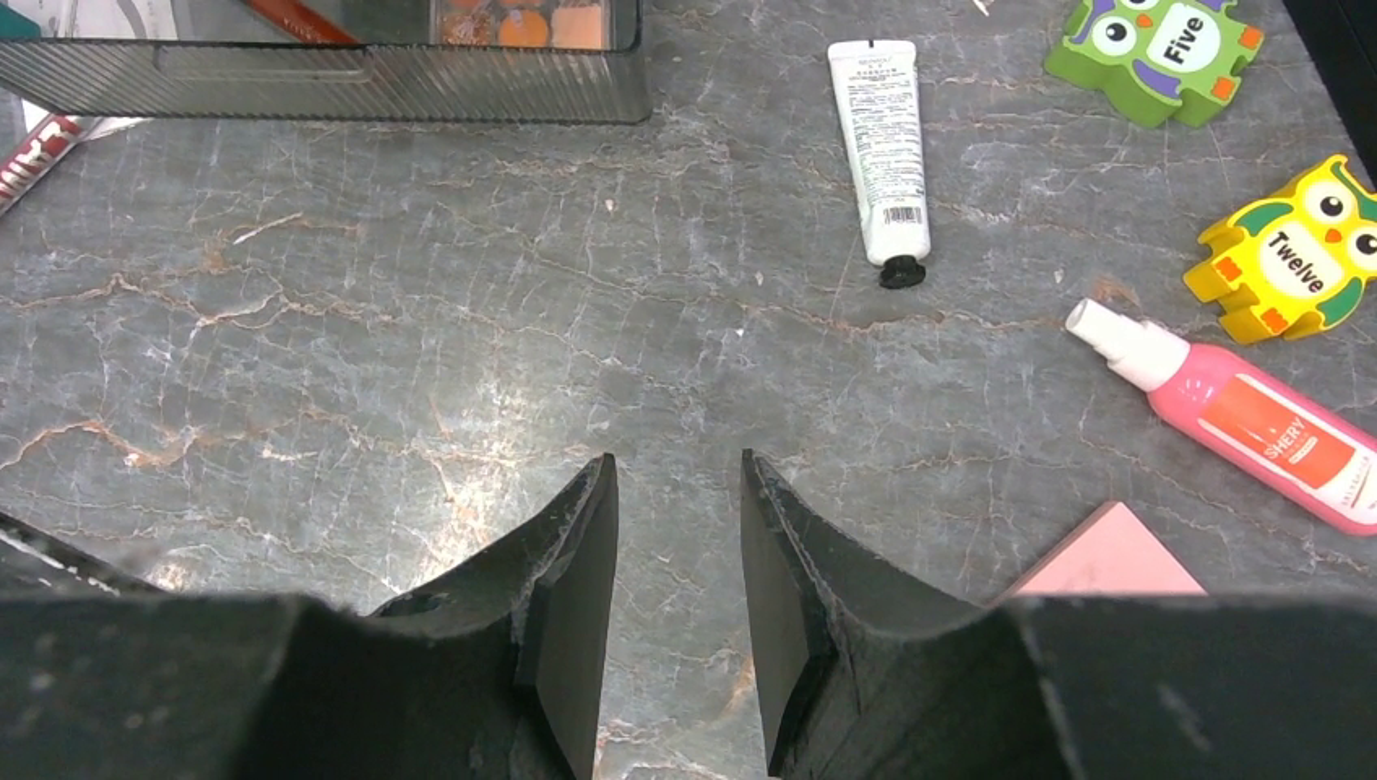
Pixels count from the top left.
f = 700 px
- If the photo is flipped horizontally, on which side of the bare worktop at column 406, row 325 would the white tube at column 877, row 147 appear: left or right?
- left
- To guard the pink spray at column 1251, row 415 against a sideways collision with the bare worktop at column 406, row 325, on which side of the pink spray at column 1251, row 415 should a bumper go, right or left?
- left
- To decrease the gap between the white tube at column 877, row 147 and the pink spray at column 1251, row 415 by moving only the white tube at column 877, row 147, do I sweep it left or right in the image?
- right
